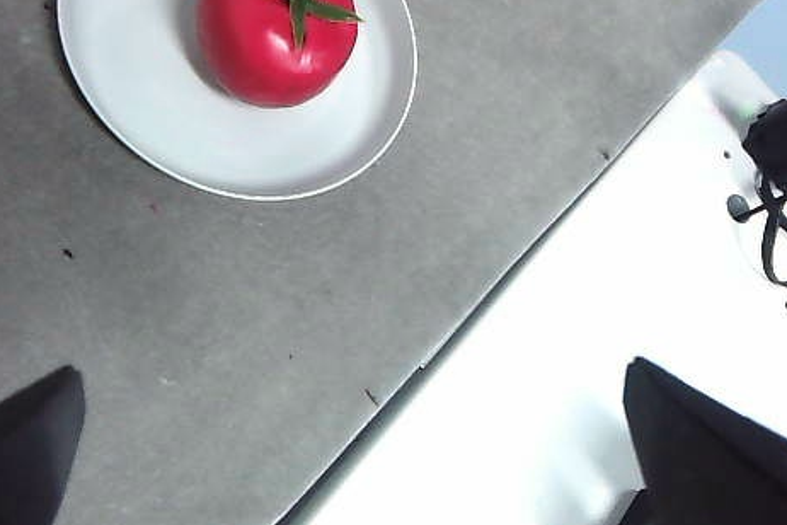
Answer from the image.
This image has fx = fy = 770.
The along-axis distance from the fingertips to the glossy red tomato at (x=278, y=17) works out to 10 in.
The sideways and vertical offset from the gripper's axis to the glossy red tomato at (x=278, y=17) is 1 in to the left and 1 in up.
